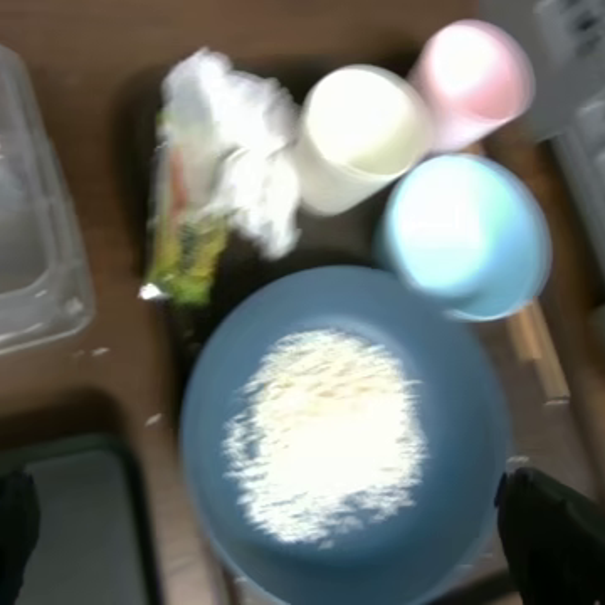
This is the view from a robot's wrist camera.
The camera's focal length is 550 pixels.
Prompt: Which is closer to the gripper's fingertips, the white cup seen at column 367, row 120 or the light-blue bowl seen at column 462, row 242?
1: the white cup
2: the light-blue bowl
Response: 1

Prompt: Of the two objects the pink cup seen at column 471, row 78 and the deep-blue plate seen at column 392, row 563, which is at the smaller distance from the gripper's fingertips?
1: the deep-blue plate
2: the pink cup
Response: 1

